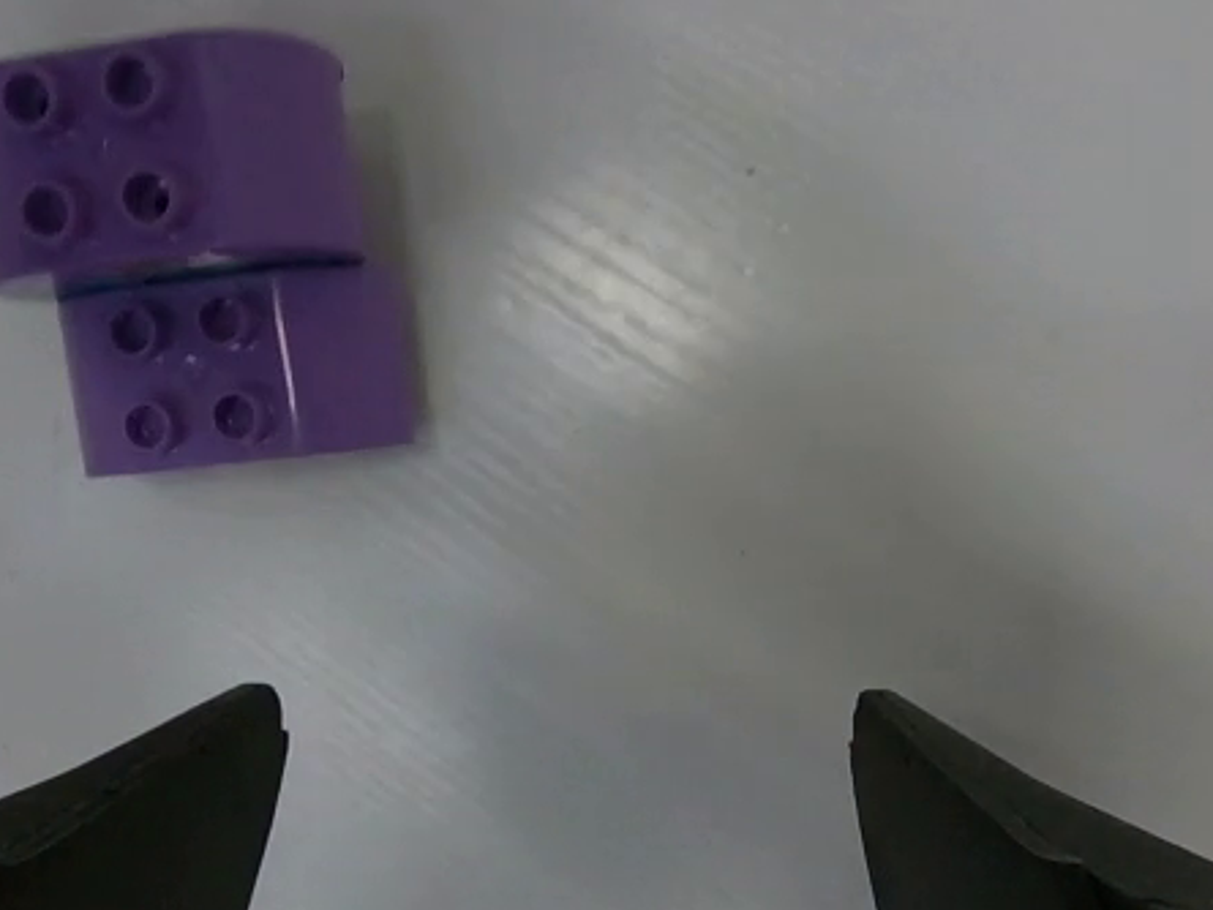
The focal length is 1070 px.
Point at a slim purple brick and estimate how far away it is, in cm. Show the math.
Location: (268, 363)
Edge pixels: (73, 385), (410, 350)
Size in pixels = √((410 - 73)² + (385 - 350)²) = 339 px
Actual size ≈ 5.7 cm
Depth = focal length · actual size / size in pixels = 1070 · 5.7 / 339 = 18.0 cm
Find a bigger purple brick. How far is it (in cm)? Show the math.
Location: (164, 153)
Edge pixels: (145, 39), (171, 272)
Size in pixels = √((171 - 145)² + (272 - 39)²) = 234 px
Actual size ≈ 3.3 cm
Depth = focal length · actual size / size in pixels = 1070 · 3.3 / 234 = 15.1 cm
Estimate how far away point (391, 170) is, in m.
0.20
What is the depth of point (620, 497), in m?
0.20
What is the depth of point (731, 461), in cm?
20.1
